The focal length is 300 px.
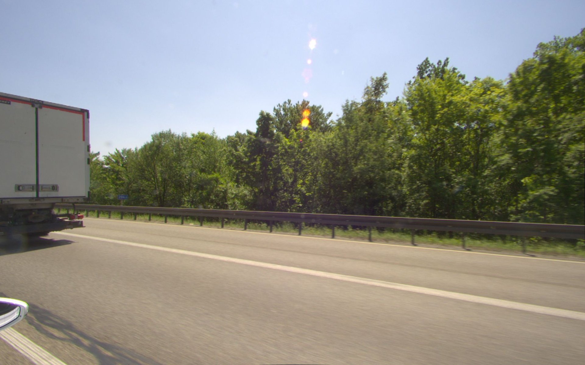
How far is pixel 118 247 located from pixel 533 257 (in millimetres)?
10582

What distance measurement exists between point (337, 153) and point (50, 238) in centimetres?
1310

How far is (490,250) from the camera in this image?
316 inches

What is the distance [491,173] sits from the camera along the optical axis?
15485 millimetres

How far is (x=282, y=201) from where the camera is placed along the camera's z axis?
26508 millimetres

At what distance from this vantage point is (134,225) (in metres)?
13.7

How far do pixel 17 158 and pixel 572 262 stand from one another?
43.3 feet

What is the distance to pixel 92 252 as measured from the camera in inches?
289

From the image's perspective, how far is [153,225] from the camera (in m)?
13.6

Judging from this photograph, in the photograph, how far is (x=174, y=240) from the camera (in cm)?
929

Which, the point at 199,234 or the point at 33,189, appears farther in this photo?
the point at 199,234

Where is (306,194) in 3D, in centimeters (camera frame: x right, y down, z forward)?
(114, 48, 2497)

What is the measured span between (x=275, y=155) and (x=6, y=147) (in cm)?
1643

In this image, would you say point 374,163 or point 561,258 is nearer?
point 561,258

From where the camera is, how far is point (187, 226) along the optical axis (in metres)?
13.0

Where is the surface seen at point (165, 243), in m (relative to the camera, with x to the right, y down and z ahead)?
(-3.75, 1.57, 8.81)

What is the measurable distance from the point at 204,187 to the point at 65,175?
15035 millimetres

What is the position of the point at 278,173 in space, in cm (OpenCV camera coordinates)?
(-104, -102, 2210)

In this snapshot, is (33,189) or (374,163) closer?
(33,189)

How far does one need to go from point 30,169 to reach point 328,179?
1513 cm

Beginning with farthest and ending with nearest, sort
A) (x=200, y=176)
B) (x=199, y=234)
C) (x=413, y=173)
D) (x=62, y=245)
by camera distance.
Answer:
1. (x=200, y=176)
2. (x=413, y=173)
3. (x=199, y=234)
4. (x=62, y=245)

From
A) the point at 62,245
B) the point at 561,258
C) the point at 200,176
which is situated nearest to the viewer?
the point at 561,258

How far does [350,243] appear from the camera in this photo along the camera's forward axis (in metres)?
8.81
